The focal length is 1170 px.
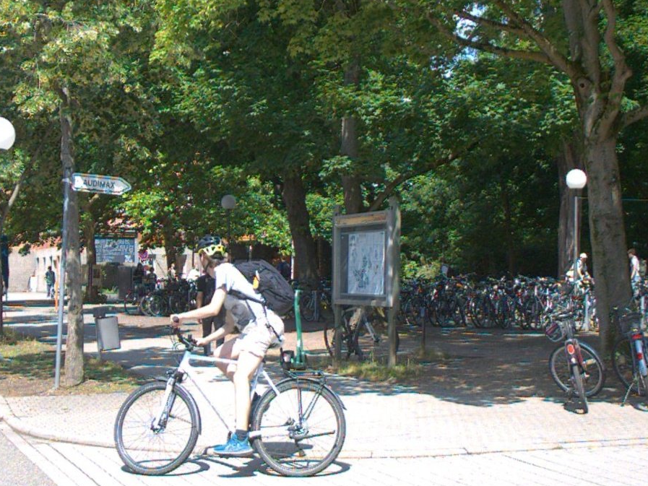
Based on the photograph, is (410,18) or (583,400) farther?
(410,18)

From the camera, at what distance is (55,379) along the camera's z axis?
15.5 metres

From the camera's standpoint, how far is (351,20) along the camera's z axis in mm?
15633

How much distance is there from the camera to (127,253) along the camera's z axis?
232 feet

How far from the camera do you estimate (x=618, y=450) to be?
30.6ft

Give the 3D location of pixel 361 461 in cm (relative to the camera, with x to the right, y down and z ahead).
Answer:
(27, 153, 852)

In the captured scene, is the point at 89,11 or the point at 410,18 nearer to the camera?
the point at 89,11

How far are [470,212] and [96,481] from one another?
45.0 metres

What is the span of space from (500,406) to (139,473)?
4.60m

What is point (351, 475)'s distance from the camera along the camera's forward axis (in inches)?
344

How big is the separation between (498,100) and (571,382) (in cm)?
1002

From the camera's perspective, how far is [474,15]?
46.9 ft

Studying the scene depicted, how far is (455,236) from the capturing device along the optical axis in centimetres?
5453

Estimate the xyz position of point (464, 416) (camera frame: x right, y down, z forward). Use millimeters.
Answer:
(1382, 1627, 11574)

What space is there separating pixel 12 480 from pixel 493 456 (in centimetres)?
373

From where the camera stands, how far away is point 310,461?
8.71 metres

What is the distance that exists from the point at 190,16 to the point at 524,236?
4129 centimetres

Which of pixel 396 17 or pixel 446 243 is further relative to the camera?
pixel 446 243

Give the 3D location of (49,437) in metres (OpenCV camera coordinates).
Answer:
(-2.68, 1.81, 11.18)

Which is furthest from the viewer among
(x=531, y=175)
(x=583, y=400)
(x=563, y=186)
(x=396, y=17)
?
(x=531, y=175)

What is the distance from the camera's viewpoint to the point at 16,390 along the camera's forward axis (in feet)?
46.6

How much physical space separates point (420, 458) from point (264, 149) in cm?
1525

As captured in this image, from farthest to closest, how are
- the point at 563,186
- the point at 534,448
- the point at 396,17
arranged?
1. the point at 563,186
2. the point at 396,17
3. the point at 534,448
